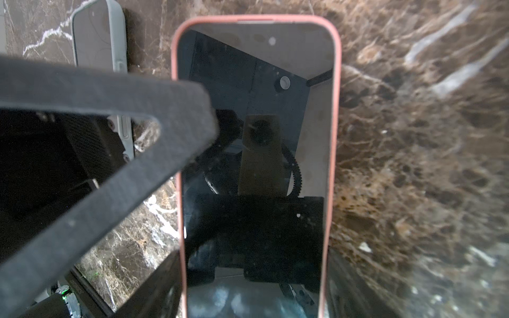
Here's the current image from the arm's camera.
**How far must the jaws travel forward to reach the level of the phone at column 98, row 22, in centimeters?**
12.0

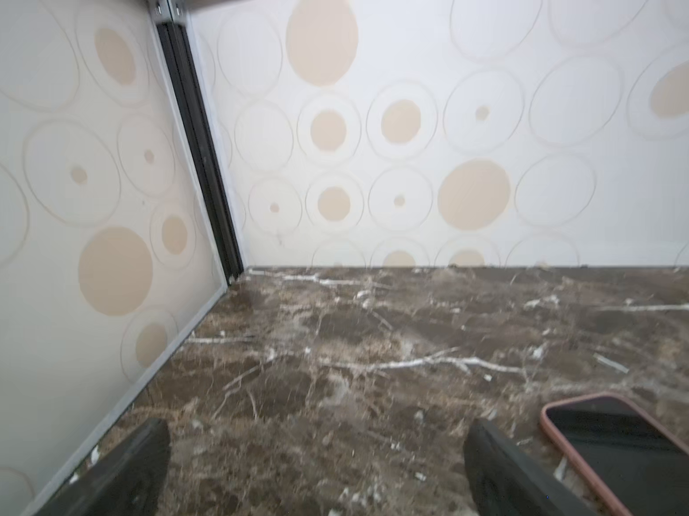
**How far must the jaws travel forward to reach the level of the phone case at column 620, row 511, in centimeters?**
4.1

